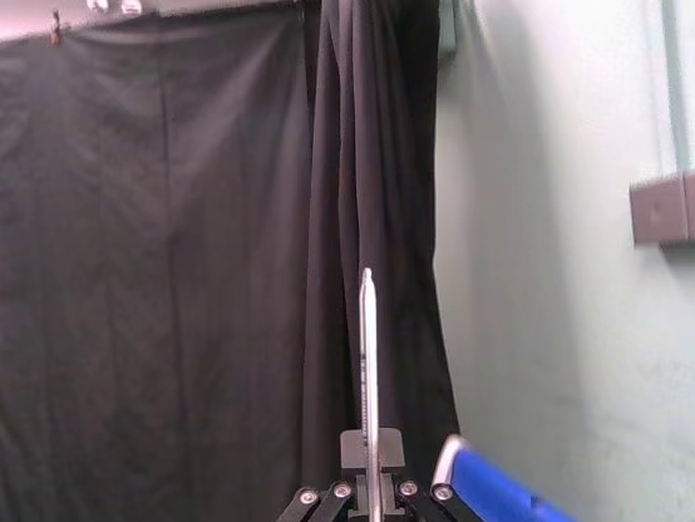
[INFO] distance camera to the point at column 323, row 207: 1087 millimetres
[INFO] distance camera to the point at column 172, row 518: 1202 millimetres
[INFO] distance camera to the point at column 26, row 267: 1279 millimetres
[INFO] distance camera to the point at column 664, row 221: 663 millimetres
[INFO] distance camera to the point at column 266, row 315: 1191 millimetres
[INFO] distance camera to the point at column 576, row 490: 892 millimetres
